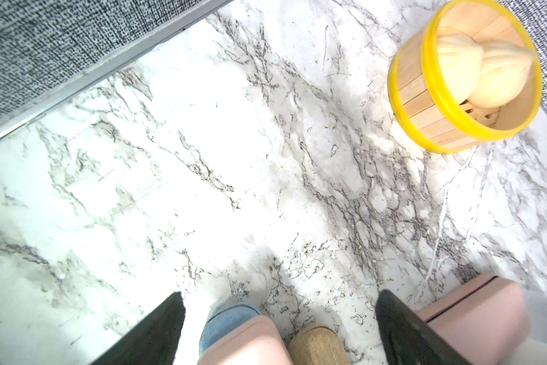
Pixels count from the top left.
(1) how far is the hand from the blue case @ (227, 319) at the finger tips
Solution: 114 mm away.
